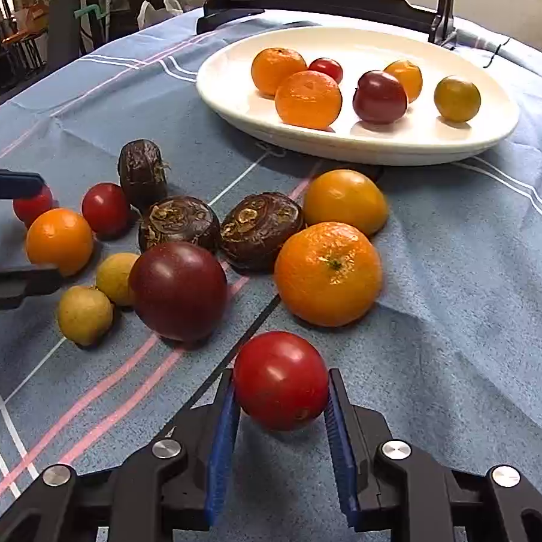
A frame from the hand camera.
Ignore everything else; how wide is the red tomato at pixel 278,372 (centimeters)? Tell me briefly.
Answer:
About 2.8 cm across.
Pick the farther one: the red tomato at pixel 278,372 or the white plate at pixel 394,142. Tell me briefly.
Answer:
Looks like the white plate.
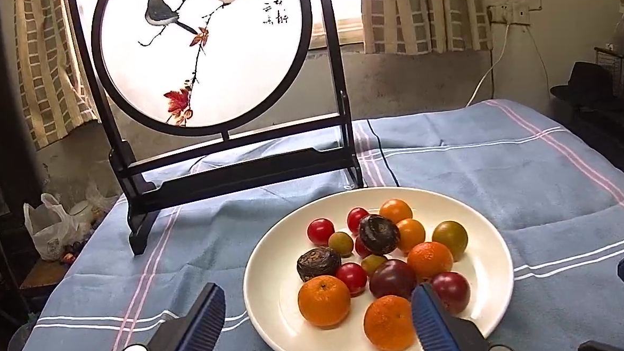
Ignore everything else; how wide is the small orange fruit at pixel 323,297 (centimeters)? Tell me briefly.
Answer:
About 4.4 cm across.
Pick the farther one: the small orange fruit at pixel 323,297 or the dark wrinkled fruit at pixel 379,234. Tell me briefly.
Answer:
Looks like the dark wrinkled fruit.
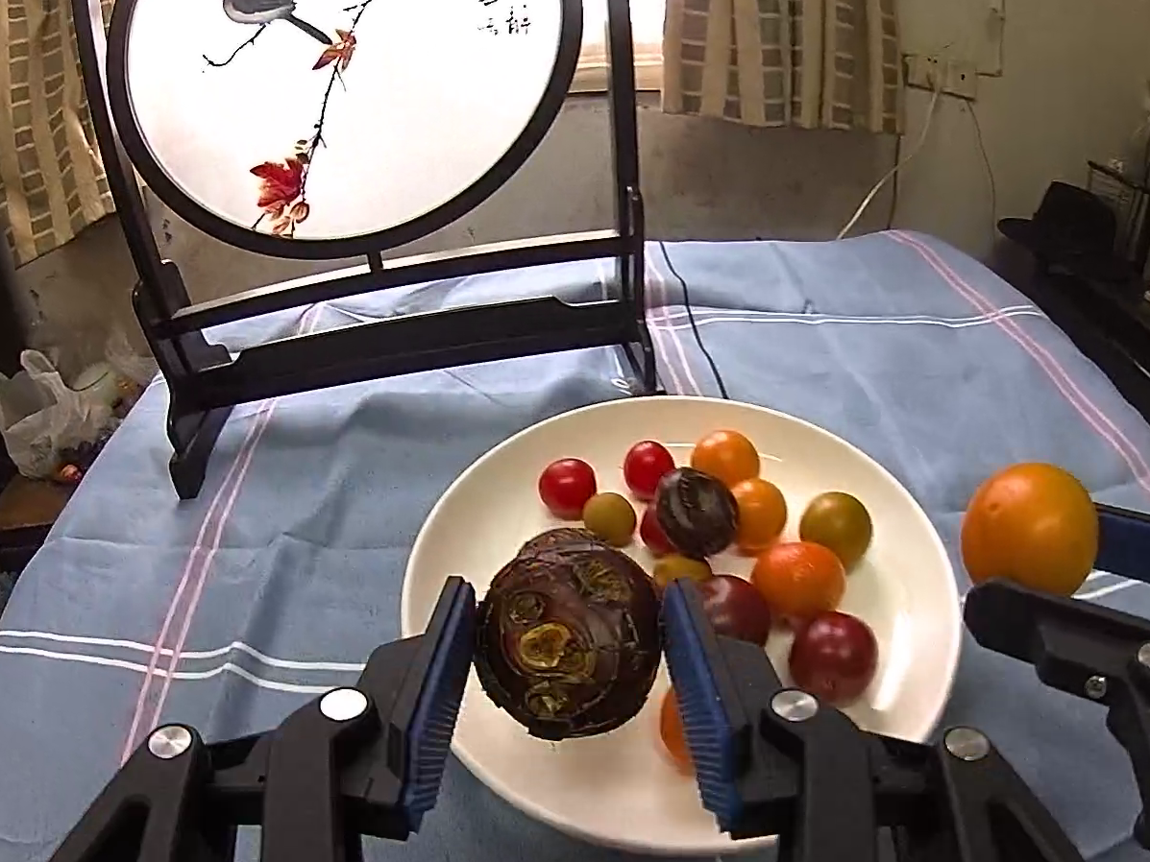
Ignore everything else; how wide is the dark wrinkled fruit at pixel 566,656 (centimeters)? Tell me briefly.
Answer:
About 4.0 cm across.
Pick the farther one: the tomato at pixel 566,482 or the white plate at pixel 614,790. Tell me briefly.
Answer:
Looks like the tomato.
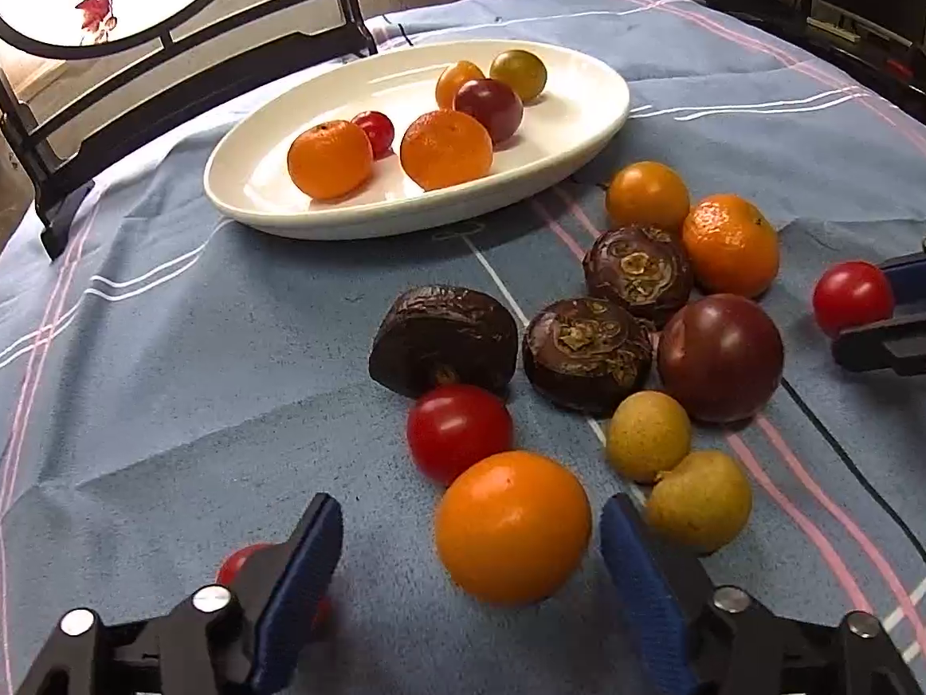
Ignore everything else; how wide is the orange fruit at pixel 514,520 (centimeters)? Tell me briefly.
Answer:
About 3.6 cm across.
Pick the farther one: the orange fruit at pixel 514,520 or the white plate at pixel 571,120. Tell me briefly.
Answer:
Looks like the white plate.
